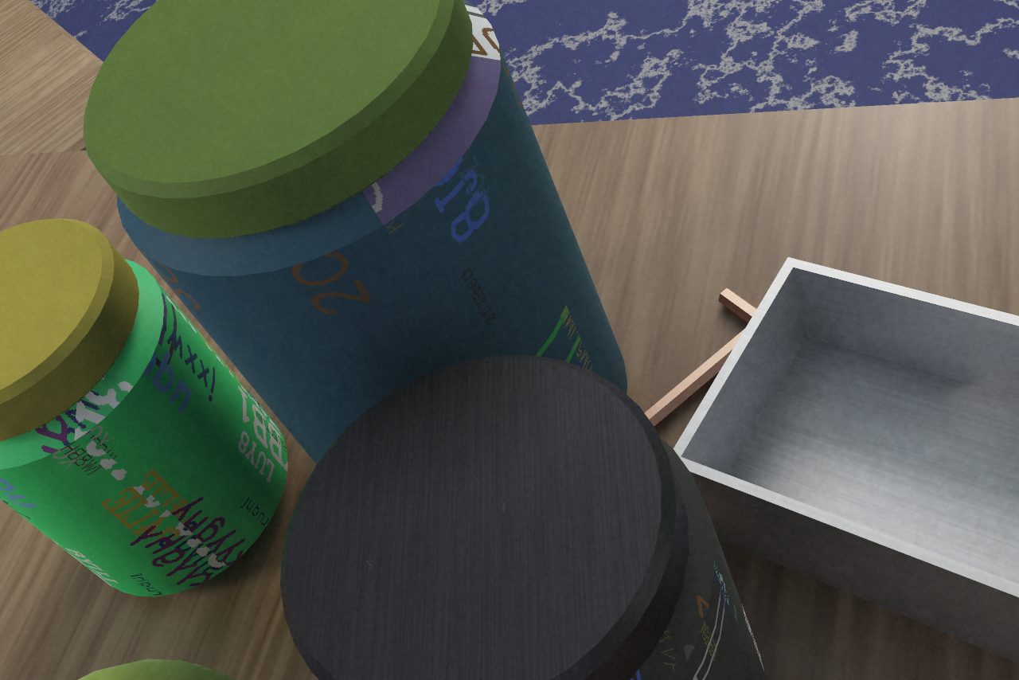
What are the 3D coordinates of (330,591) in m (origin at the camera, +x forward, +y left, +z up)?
(0.199, 0.031, -0.043)

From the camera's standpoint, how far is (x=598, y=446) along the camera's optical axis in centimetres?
20.1

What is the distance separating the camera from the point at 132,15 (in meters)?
2.104

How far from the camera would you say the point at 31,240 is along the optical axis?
291 mm

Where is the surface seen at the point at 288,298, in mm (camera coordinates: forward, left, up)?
(226, 43, 8)

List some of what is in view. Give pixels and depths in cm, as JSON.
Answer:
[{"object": "hex key", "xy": [705, 368], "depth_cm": 31.6}]

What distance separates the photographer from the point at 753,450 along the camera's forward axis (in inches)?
11.72

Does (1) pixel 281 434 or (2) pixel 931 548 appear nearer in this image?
(2) pixel 931 548

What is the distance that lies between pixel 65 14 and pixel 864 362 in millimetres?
2186

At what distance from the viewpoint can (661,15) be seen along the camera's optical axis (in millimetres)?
1634

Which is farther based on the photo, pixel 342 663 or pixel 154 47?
pixel 154 47

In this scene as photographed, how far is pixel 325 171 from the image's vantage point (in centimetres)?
20.9

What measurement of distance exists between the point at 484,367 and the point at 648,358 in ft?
0.390

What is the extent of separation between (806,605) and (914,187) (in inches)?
5.26

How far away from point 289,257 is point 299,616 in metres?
0.066

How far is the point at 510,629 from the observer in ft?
0.606

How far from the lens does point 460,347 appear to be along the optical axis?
0.248 m
